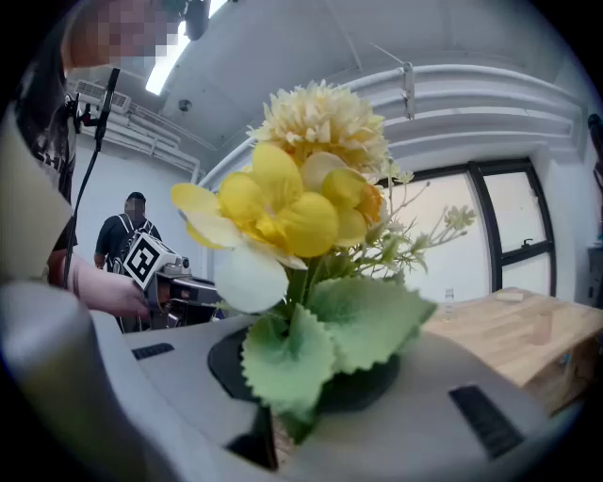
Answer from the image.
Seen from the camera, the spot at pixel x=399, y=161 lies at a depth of 909 mm.
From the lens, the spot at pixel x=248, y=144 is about 962 mm away.
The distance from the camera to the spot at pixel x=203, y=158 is 2009 mm.
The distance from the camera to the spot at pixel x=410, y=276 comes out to 1017 mm.
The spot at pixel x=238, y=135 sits 1818 mm from the camera.
